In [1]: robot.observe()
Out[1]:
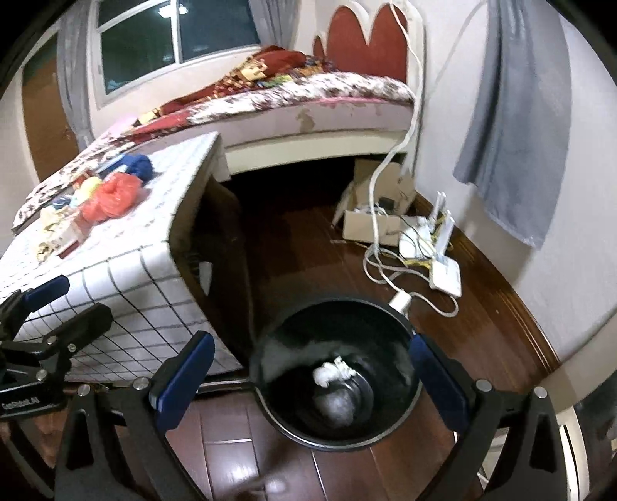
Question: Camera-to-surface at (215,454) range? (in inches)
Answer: 14.2 inches.

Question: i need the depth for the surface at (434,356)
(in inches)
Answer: 3.2 inches.

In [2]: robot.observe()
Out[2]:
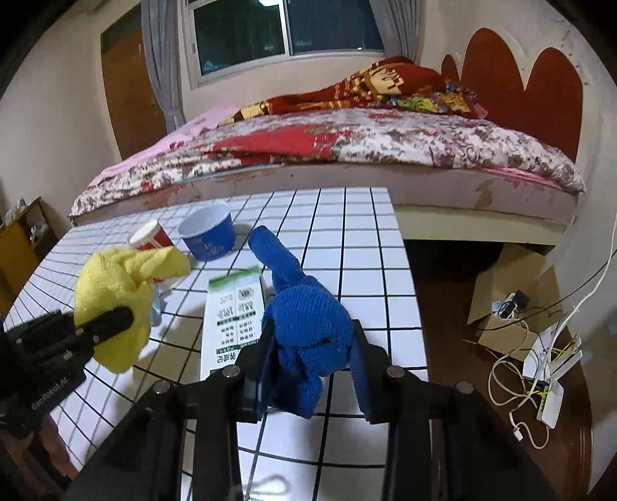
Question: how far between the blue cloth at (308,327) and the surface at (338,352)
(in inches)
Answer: 0.7 inches.

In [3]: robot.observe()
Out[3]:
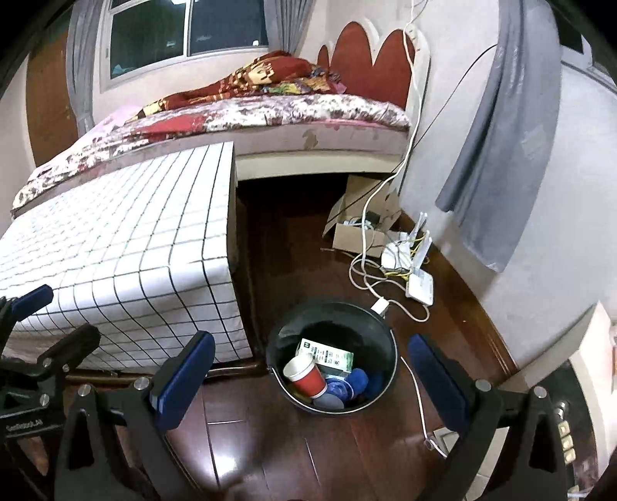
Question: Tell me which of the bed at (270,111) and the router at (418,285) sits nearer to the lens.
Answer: The bed.

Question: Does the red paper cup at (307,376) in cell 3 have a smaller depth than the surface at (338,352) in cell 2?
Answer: No.

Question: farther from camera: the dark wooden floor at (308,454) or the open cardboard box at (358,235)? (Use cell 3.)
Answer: The open cardboard box.

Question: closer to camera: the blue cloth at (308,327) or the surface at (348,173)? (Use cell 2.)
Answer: The blue cloth at (308,327).

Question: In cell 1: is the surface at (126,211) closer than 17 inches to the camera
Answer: Yes.

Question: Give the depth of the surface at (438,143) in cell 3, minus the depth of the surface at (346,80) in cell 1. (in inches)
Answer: 4.8 inches.

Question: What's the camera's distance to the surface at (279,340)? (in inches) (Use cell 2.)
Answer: 4.0 inches.

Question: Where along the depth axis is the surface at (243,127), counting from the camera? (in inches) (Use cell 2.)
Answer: 29.0 inches.

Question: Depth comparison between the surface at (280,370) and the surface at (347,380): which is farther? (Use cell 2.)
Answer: The surface at (347,380).

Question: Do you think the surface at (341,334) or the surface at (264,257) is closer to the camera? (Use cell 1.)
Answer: The surface at (341,334).

